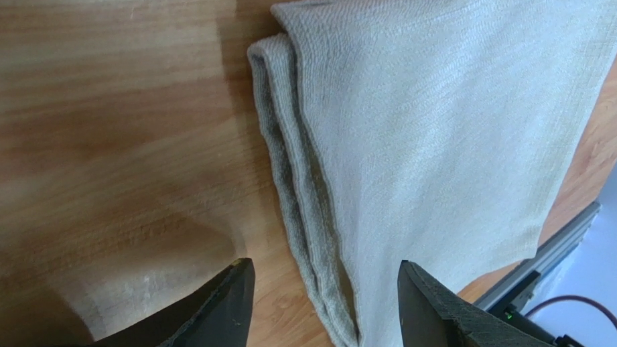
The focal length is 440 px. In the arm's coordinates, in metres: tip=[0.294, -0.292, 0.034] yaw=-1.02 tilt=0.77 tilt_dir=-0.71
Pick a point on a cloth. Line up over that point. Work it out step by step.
Cloth: at (430, 76)
Where the gripper would land: (293, 245)
Error right in the image ≈ 0.062 m
Error up in the image ≈ 0.050 m
Image right, in the arm's axes = (cos(yaw), sin(yaw)) = (cos(-1.02), sin(-1.02)) = (0.523, -0.852)
Image up, in the arm's axes = (-sin(yaw), cos(yaw)) = (0.852, 0.523)
Move = error right × image right + error up × image up = 0.062 × (0.523, -0.852) + 0.050 × (0.852, 0.523) = (0.075, -0.027) m
Target = tip + move = (0.294, -0.292) + (0.075, -0.027) = (0.369, -0.319) m
Distance to move = √(0.075² + (-0.027)²) = 0.080 m
Lined up already (within 0.02 m)? 0.080 ≥ 0.02, so no
